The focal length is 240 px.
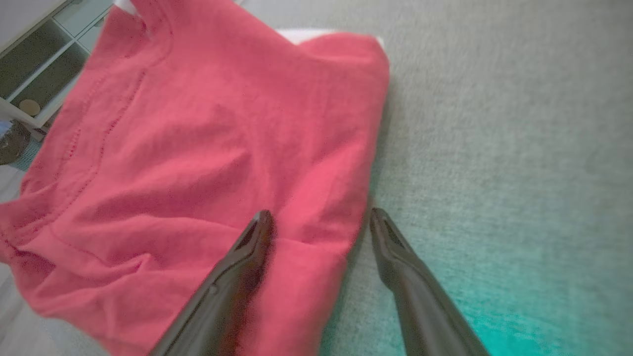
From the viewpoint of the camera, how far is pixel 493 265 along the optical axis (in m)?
0.086

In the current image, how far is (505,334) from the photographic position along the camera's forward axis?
0.249 feet

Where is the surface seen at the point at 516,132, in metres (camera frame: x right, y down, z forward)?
(0.087, -0.029, 0.104)

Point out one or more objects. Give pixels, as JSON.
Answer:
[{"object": "red cloth", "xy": [207, 149]}]

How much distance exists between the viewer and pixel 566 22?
122 millimetres

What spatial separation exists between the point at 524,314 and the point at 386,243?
4.9cm

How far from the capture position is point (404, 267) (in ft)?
0.255

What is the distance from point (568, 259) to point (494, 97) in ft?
0.262

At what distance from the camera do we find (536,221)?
3.40 inches

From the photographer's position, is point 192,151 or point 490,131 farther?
point 192,151

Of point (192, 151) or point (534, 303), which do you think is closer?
point (534, 303)

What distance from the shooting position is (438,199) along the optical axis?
0.104m

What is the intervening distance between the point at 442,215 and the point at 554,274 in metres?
0.040

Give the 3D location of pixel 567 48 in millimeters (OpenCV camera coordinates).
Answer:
(126, -75, 114)

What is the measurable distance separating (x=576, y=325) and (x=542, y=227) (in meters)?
0.032

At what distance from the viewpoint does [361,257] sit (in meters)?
0.106

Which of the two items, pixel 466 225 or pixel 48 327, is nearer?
pixel 466 225

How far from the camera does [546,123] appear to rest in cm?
10.0
